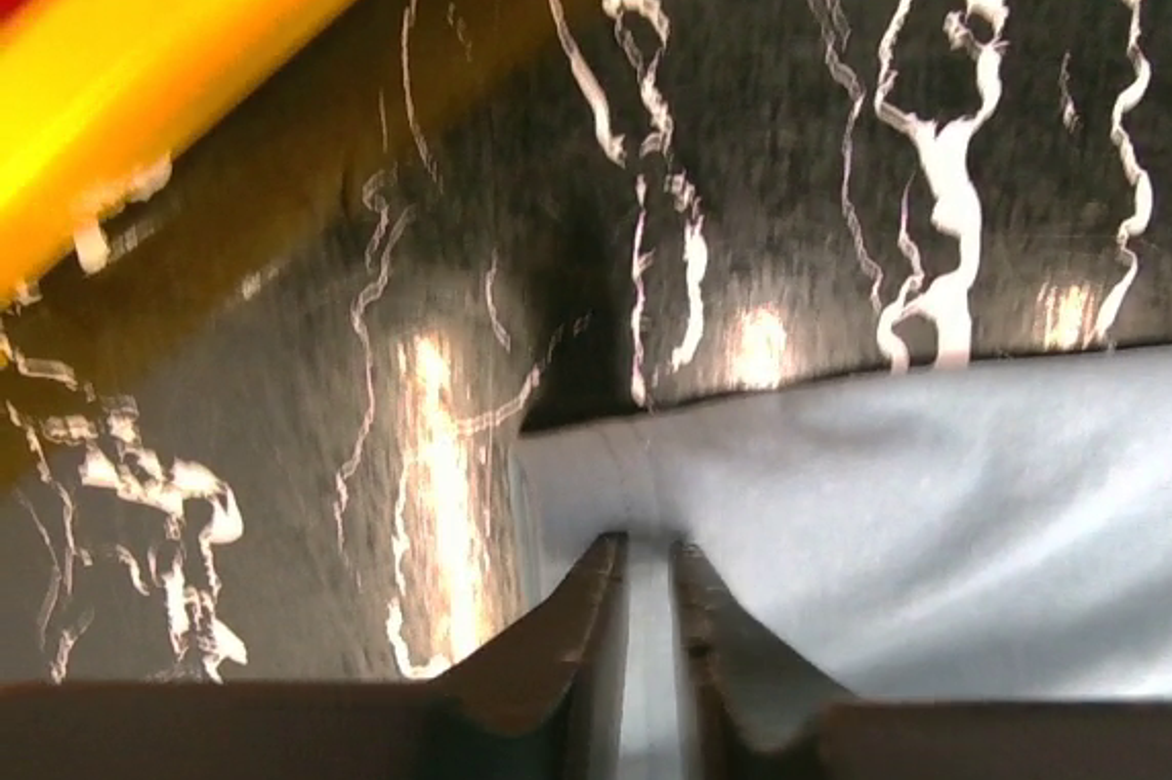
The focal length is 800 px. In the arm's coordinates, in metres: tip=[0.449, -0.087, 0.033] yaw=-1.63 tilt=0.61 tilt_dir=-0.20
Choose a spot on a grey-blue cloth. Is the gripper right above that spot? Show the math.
Grey-blue cloth: pixel (1080, 525)
Spot straight below the gripper: (640, 525)
Offset right in the picture ≈ 0.095 m
Offset up in the picture ≈ 0.000 m
Picture right, in the arm's axes = (cos(yaw), sin(yaw)) = (cos(-1.63), sin(-1.63)) = (-0.059, -0.998)
Picture up, in the arm's axes = (-sin(yaw), cos(yaw)) = (0.998, -0.059)
Move = offset right · picture right + offset up · picture up = 0.095 · (-0.059, -0.998) + 0.000 · (0.998, -0.059) = (-0.006, -0.095) m
Goal = tip + move = (0.449, -0.087) + (-0.006, -0.095) = (0.443, -0.182) m
Distance to move = √((-0.006)² + (-0.095)²) = 0.095 m
Lined up (within 0.02 m)? 0.095 ≥ 0.02, so no
